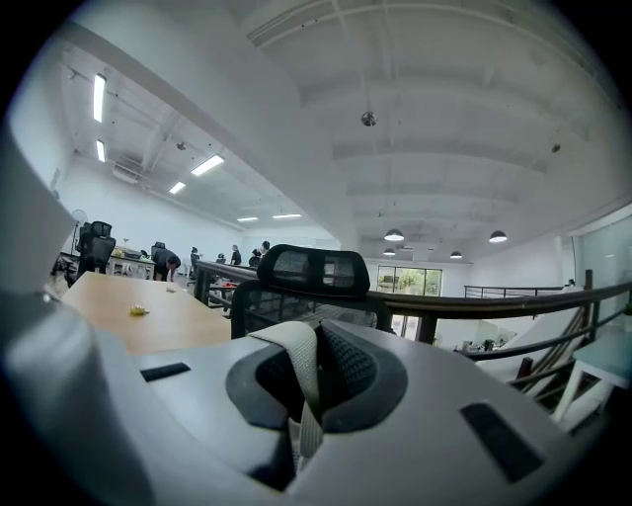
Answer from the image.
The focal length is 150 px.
Point to a chair, then give the depth in metres. Answer 'missing' if you can't see it.
column 310, row 273, 0.51 m
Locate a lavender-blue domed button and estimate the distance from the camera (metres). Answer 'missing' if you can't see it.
missing
